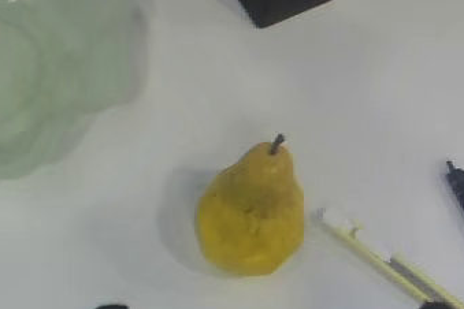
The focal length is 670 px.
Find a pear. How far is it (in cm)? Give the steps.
Pixel: (249, 213)
Opposite edges: (233, 164), (269, 272)
Size in pixels = sqrt((269 - 233)^2 + (272 - 164)^2) = 114 px
Actual size: about 6.8 cm
Depth = focal length * actual size / size in pixels = 670 * 6.8 / 114 = 40.0 cm
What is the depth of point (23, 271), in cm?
41.0
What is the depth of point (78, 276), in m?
0.414
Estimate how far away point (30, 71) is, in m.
0.468
